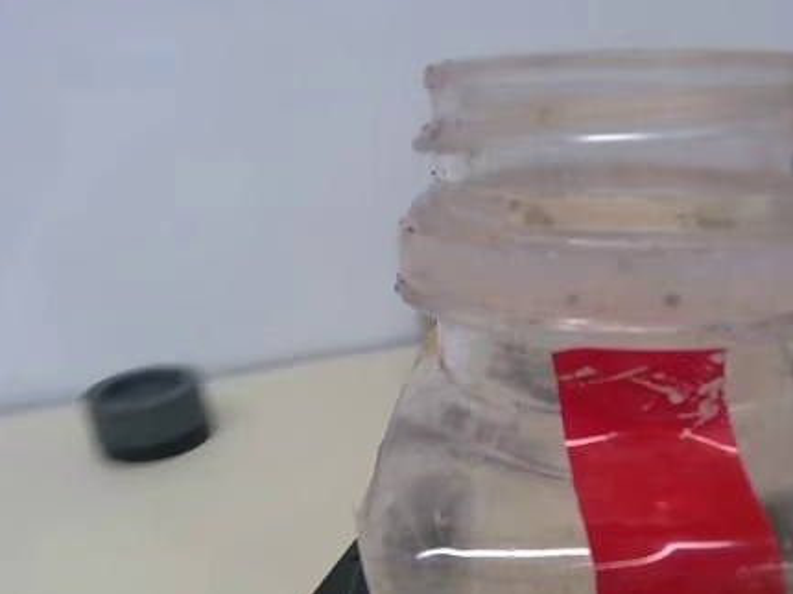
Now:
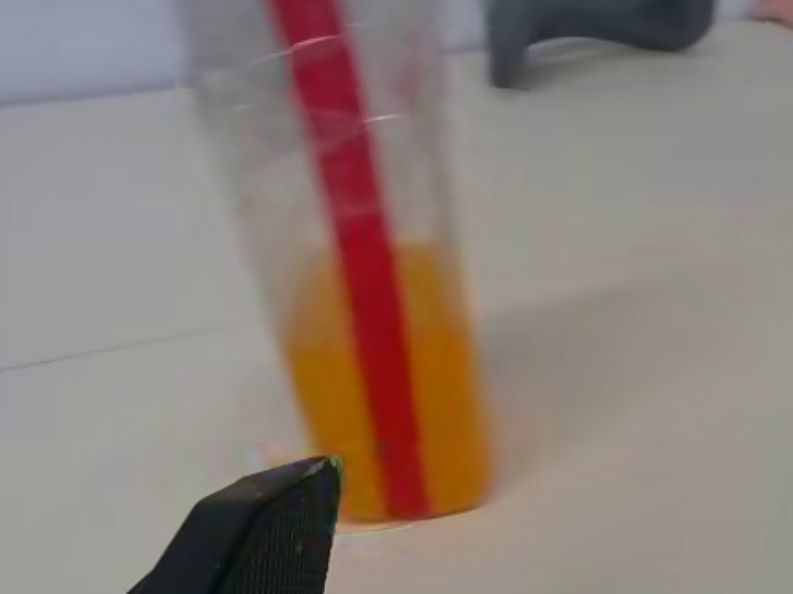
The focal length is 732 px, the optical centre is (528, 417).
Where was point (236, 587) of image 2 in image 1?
on the gripper
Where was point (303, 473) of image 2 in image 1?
on the gripper
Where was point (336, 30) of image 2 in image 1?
out of view
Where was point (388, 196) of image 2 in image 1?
out of view
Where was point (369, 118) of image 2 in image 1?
out of view
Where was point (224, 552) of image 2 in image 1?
on the gripper
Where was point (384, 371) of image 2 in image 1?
out of view
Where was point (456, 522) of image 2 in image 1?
out of view
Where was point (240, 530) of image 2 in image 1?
on the gripper
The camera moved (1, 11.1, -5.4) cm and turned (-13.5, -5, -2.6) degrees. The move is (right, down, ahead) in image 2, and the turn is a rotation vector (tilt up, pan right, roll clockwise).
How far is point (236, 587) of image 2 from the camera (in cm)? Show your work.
In image 1: it moves with the camera, so can't triangulate
Estimated depth ~ 6.8 cm
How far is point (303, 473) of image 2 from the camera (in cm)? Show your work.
In image 1: it moves with the camera, so can't triangulate
Estimated depth ~ 9.1 cm
